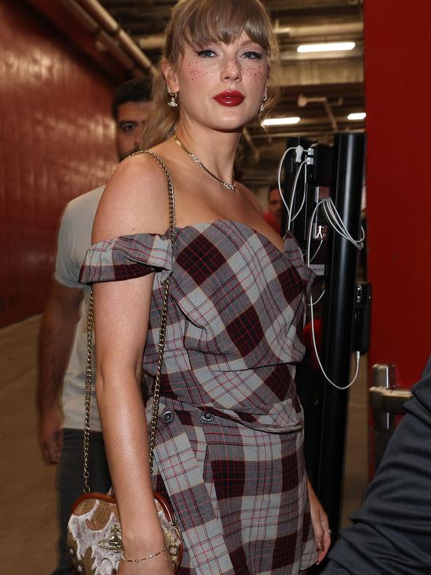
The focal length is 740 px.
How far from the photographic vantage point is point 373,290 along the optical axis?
5.03 ft

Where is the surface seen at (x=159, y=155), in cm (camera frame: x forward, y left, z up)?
(147, 11, 26)

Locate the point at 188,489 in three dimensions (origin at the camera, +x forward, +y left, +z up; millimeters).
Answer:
(1287, 47, -348)

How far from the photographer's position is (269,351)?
4.58 feet

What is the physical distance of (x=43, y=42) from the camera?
10.1 m

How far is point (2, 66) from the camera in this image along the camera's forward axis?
28.6 ft

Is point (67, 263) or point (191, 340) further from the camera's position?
point (67, 263)

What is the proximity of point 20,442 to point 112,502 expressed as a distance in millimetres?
4461

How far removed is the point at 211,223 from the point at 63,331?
1.00 meters

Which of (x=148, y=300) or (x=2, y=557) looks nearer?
(x=148, y=300)

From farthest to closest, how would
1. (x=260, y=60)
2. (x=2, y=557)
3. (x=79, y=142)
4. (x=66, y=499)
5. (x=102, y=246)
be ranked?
1. (x=79, y=142)
2. (x=2, y=557)
3. (x=66, y=499)
4. (x=260, y=60)
5. (x=102, y=246)

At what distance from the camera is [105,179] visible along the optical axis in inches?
519

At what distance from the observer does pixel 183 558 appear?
1.29m

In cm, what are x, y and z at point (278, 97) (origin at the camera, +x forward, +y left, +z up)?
(171, -15, 44)

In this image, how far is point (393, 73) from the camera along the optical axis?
4.66 ft

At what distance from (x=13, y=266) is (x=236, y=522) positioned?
8.29 metres

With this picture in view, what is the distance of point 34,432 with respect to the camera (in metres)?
5.72

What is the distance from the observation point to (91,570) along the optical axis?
1.26m

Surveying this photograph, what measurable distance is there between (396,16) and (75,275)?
1.16m

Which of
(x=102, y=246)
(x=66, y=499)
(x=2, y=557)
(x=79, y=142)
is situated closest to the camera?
(x=102, y=246)

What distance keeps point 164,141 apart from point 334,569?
43.9 inches

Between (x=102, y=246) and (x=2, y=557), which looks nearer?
(x=102, y=246)

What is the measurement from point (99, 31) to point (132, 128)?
9202 mm
